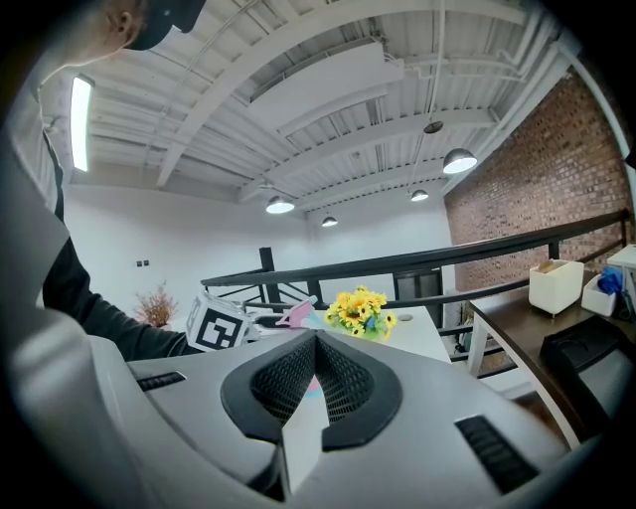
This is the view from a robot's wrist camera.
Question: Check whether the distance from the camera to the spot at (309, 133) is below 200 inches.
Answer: Yes.

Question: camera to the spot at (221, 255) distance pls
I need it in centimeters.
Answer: Around 308.3 centimeters.

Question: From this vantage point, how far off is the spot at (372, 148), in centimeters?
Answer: It's roughly 284.2 centimeters from the lens.

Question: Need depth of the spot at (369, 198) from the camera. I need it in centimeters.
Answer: 536.2 centimeters from the camera.

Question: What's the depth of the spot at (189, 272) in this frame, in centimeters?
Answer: Approximately 247.0 centimeters.

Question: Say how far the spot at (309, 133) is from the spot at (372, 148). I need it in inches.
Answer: Around 58.8 inches, point to point.

